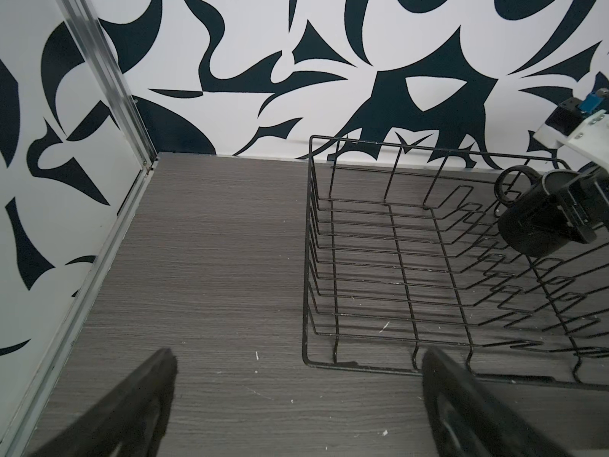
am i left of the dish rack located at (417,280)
yes

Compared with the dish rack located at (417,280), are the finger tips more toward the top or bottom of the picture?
The finger tips are closer to the bottom edge than the dish rack located at (417,280).

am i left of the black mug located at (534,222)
yes

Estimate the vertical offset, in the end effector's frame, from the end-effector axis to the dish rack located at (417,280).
For the arm to point straight at the dish rack located at (417,280), its up/down shift in the gripper frame is 182 millimeters down.

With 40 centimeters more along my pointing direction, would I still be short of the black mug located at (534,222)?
no

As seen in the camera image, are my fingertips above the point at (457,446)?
Yes.

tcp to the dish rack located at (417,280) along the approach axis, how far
Around 268 millimeters forward.

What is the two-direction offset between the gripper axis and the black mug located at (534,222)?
Move the gripper 296 millimeters right and 57 millimeters down.

